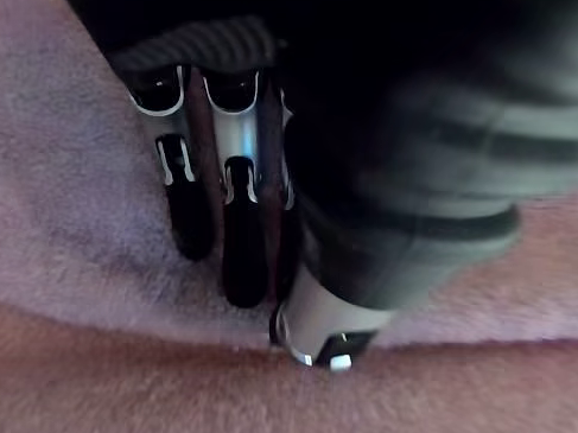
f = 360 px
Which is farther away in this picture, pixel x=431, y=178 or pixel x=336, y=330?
pixel x=336, y=330
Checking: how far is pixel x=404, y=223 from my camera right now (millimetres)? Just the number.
66
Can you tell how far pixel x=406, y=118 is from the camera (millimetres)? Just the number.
55
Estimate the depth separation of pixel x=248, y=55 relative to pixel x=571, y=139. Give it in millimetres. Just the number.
31
